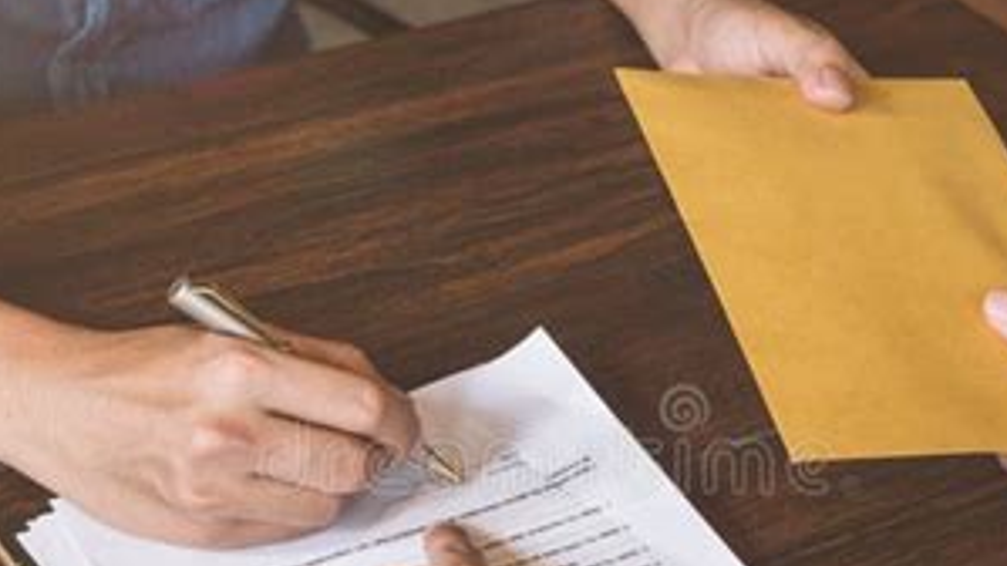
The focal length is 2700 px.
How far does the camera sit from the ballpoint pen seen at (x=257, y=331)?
37.8 in
